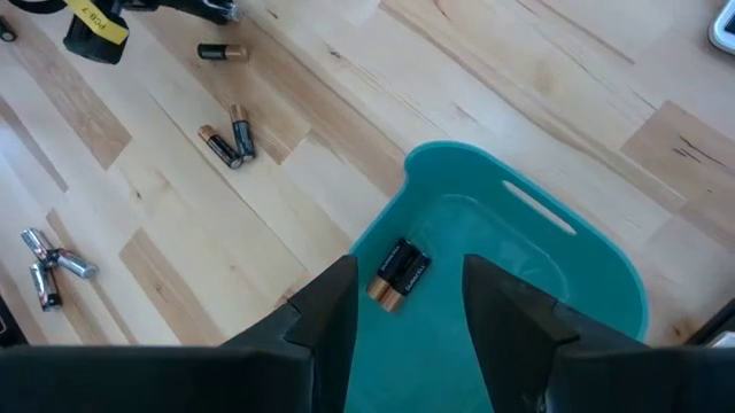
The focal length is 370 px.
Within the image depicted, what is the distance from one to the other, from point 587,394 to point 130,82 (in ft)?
1.501

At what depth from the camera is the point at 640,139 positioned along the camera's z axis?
0.247 meters

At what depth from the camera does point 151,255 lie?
350mm

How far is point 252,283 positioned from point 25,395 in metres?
0.293

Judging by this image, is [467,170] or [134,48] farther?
[134,48]

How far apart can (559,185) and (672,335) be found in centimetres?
11.5

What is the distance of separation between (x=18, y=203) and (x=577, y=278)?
1.807ft

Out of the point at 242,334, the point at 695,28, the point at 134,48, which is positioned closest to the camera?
the point at 242,334

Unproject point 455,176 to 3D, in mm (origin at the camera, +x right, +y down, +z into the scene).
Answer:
(54, -22, 242)

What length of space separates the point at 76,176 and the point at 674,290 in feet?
1.745

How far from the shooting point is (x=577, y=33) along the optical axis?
0.264 meters

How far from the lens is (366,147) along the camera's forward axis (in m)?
0.300

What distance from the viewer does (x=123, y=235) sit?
1.184 feet

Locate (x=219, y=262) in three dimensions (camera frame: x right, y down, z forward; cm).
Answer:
(-13.4, 4.6, 32.8)

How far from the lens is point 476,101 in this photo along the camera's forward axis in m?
0.280

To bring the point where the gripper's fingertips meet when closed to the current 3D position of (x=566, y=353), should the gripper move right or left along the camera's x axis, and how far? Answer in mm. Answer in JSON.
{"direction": "right", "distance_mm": 19}

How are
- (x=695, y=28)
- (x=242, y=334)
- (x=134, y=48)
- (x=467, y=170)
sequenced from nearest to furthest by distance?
1. (x=242, y=334)
2. (x=467, y=170)
3. (x=695, y=28)
4. (x=134, y=48)

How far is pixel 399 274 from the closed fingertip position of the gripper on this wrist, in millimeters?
164

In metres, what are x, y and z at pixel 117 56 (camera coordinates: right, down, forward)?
(-0.197, -0.119, 0.284)

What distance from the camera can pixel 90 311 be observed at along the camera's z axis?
0.363 metres

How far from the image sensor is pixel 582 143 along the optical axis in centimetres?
25.7

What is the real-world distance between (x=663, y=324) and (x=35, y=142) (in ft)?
1.979

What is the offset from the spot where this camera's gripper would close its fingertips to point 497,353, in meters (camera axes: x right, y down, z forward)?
(0.017, 0.012, -0.029)

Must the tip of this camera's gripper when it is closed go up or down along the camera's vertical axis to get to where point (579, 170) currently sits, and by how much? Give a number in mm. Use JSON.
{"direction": "up", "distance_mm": 46}

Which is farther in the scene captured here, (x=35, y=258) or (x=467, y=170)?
(x=35, y=258)

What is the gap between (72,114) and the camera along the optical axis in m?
0.396

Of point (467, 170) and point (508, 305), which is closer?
point (508, 305)
